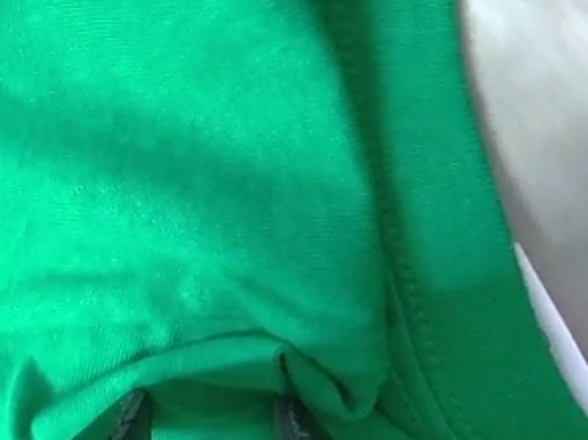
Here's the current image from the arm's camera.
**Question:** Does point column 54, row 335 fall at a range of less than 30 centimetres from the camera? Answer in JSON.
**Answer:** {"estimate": true}

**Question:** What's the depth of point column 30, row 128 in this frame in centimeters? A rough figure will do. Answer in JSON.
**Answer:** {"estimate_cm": 14}

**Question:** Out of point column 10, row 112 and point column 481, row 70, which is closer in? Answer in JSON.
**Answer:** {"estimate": "point column 481, row 70"}

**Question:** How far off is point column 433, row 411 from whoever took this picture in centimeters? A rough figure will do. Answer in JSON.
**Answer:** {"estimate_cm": 13}

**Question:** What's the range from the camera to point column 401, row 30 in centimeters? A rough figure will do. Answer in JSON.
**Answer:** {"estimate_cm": 12}

